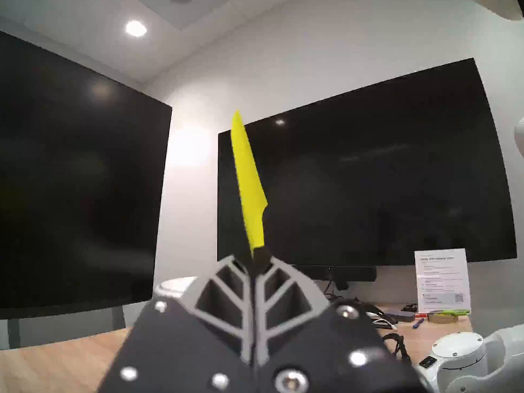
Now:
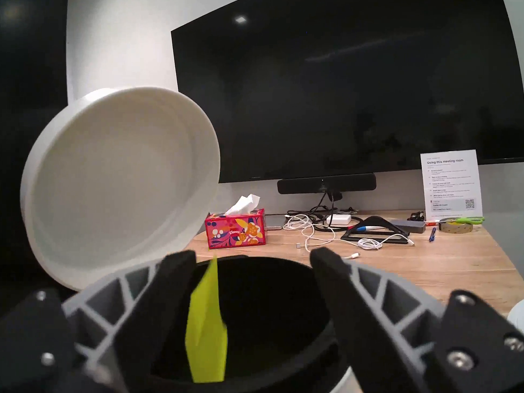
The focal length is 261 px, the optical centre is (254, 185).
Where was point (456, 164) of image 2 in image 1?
[446, 261]
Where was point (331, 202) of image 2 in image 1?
[337, 290]
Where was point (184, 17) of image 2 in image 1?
[230, 123]
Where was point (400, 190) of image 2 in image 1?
[401, 284]
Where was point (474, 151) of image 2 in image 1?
[463, 250]
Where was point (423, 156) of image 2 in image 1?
[417, 253]
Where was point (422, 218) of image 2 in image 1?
[414, 309]
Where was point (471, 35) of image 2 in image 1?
[460, 148]
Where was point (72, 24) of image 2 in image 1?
hidden
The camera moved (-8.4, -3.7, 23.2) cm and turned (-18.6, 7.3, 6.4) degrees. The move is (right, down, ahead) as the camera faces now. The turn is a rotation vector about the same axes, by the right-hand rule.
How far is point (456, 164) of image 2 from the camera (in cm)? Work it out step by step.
Match in image 1: (446, 261)
Lens distortion: too large to triangulate
Depth by eye ~ 94.8 cm
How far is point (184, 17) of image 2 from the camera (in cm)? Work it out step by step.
Match in image 1: (230, 123)
Lens distortion: too large to triangulate
Depth by eye ~ 155.4 cm
